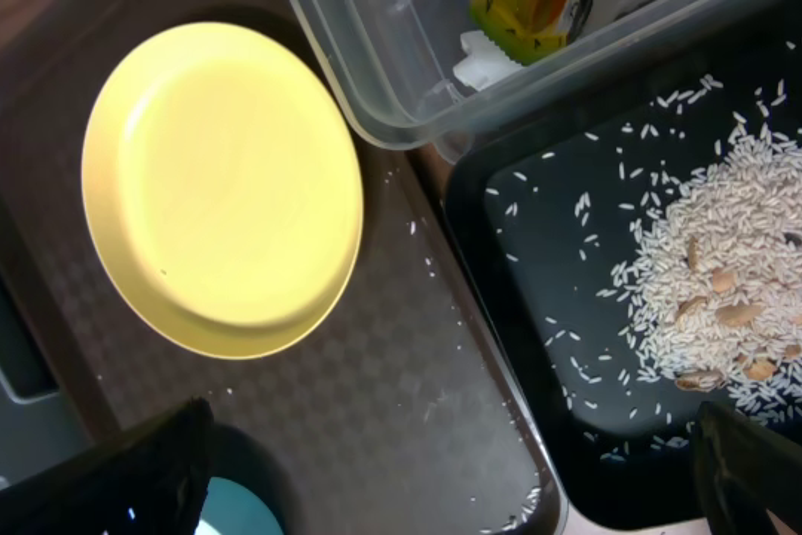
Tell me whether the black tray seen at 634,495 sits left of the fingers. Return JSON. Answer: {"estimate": false}
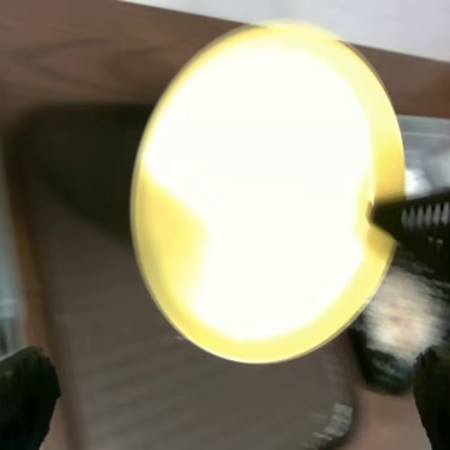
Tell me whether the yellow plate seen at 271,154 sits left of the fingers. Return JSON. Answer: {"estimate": false}
